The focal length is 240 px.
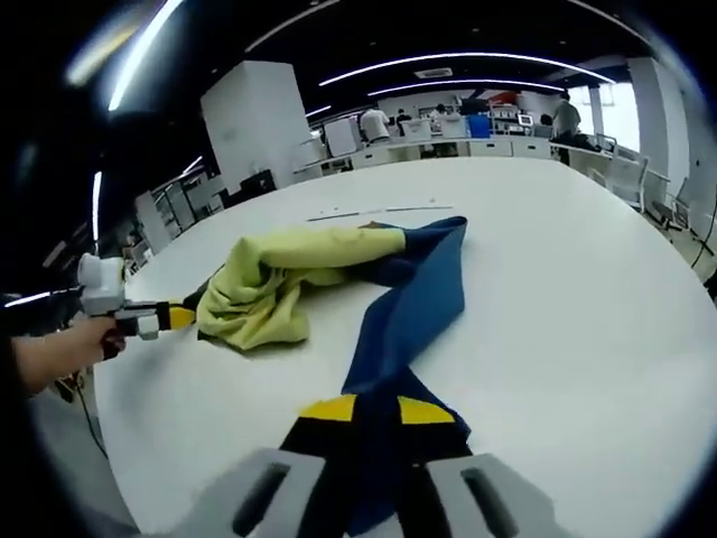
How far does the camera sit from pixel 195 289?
354 mm

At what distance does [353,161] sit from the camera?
2.111m

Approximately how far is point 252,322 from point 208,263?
1.233 ft

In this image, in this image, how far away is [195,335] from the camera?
0.236m

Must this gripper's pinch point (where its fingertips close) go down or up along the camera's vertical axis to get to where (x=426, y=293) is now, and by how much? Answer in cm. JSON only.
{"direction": "up", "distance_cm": 5.1}

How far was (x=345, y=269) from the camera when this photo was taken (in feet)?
0.820

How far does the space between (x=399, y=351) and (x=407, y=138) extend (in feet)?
7.571

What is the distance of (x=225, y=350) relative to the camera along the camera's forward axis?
202 mm

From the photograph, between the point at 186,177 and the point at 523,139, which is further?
the point at 186,177

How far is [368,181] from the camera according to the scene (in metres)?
0.678

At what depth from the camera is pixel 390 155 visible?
2.018m

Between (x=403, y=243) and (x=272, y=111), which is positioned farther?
(x=272, y=111)

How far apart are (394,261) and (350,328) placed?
0.078m

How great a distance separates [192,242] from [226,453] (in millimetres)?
1024

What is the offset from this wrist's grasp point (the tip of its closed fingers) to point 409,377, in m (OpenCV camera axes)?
(0.012, -0.001, 0.007)

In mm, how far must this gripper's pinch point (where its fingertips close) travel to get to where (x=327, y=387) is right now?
49

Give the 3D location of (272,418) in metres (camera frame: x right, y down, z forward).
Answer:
(-0.068, 0.091, 0.135)

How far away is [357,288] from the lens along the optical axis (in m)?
0.235

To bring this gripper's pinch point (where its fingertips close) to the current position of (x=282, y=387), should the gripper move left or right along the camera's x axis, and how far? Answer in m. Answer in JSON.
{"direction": "left", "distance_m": 0.077}

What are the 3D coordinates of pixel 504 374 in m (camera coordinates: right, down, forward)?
(0.084, 0.055, 0.125)

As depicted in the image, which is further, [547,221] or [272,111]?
[272,111]

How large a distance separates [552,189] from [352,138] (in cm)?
219.8

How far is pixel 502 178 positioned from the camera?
461mm

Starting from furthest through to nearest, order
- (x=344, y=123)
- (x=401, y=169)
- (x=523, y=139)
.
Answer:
(x=344, y=123), (x=523, y=139), (x=401, y=169)

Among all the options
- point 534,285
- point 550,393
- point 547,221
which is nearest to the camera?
point 550,393

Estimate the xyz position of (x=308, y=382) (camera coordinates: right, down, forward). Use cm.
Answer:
(-4.5, 6.9, 15.6)

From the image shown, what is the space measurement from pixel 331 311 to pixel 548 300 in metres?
0.196
